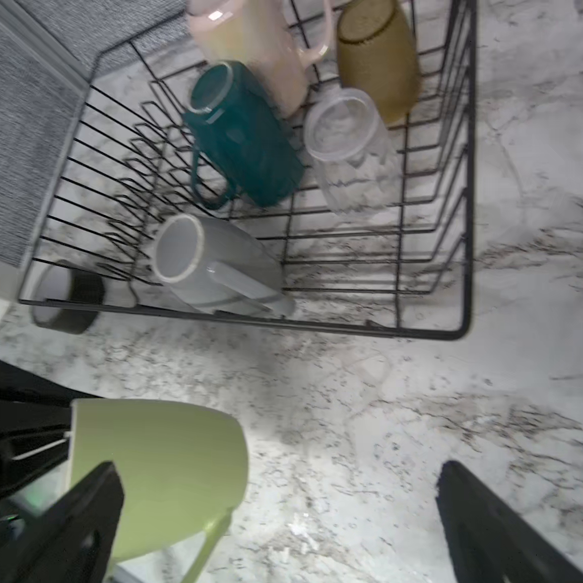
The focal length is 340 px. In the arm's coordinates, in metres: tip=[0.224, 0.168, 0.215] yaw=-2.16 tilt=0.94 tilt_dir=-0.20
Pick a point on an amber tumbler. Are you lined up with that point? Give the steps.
Amber tumbler: at (376, 41)
Spot straight below the gripper: (399, 456)
Offset right in the image ≈ 0.034 m, ignoring height (the point only appears left of the landing spot because of the viewpoint)
Offset up in the image ≈ 0.282 m
Image right, in the arm's axes = (cos(yaw), sin(yaw)) = (cos(-2.16), sin(-2.16)) = (-0.556, -0.831)
Image up, in the arm's axes = (-sin(yaw), cos(yaw)) = (0.831, -0.556)
Move = offset right × image right + offset up × image up = 0.034 × (-0.556, -0.831) + 0.282 × (0.831, -0.556) = (0.215, -0.185) m
Goal = tip + move = (0.224, 0.168) + (0.215, -0.185) = (0.439, -0.017) m
Distance to move = √(0.215² + (-0.185)²) = 0.284 m
Lined up (within 0.02 m)? 0.284 ≥ 0.02, so no
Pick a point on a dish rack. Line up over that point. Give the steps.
Dish rack: at (379, 275)
Spot straight below the gripper: (399, 456)
Offset right in the image ≈ 0.000 m
Offset up in the image ≈ 0.142 m
Image right, in the arm's axes = (cos(yaw), sin(yaw)) = (cos(-2.16), sin(-2.16)) = (-0.556, -0.831)
Image up, in the arm's axes = (-sin(yaw), cos(yaw)) = (0.831, -0.556)
Move = offset right × image right + offset up × image up = 0.000 × (-0.556, -0.831) + 0.142 × (0.831, -0.556) = (0.118, -0.079) m
Goal = tip + move = (0.224, 0.168) + (0.118, -0.079) = (0.342, 0.089) m
Distance to move = √(0.118² + (-0.079)²) = 0.142 m
Already lined up (within 0.02 m)? 0.142 ≥ 0.02, so no
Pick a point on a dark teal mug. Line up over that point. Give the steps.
Dark teal mug: at (238, 131)
Spot straight below the gripper: (399, 456)
Offset right in the image ≈ -0.078 m
Offset up in the image ≈ 0.226 m
Image right, in the arm's axes = (cos(yaw), sin(yaw)) = (cos(-2.16), sin(-2.16)) = (-0.556, -0.831)
Image up, in the arm's axes = (-sin(yaw), cos(yaw)) = (0.831, -0.556)
Move = offset right × image right + offset up × image up = -0.078 × (-0.556, -0.831) + 0.226 × (0.831, -0.556) = (0.231, -0.061) m
Goal = tip + move = (0.224, 0.168) + (0.231, -0.061) = (0.455, 0.107) m
Distance to move = √(0.231² + (-0.061)²) = 0.239 m
Already lined up (within 0.02 m)? 0.239 ≥ 0.02, so no
